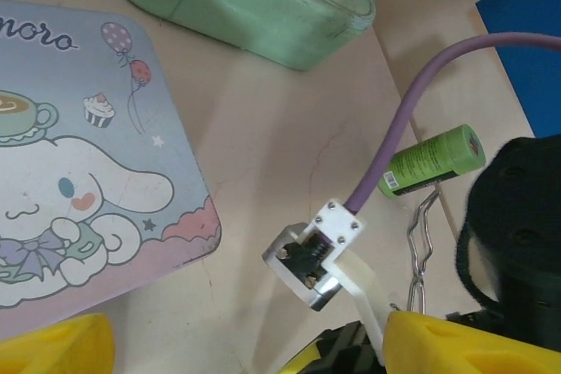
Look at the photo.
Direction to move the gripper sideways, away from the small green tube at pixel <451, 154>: left.
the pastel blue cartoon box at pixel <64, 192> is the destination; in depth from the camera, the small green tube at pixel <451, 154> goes closer
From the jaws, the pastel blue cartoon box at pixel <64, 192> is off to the left as seen in the photo.
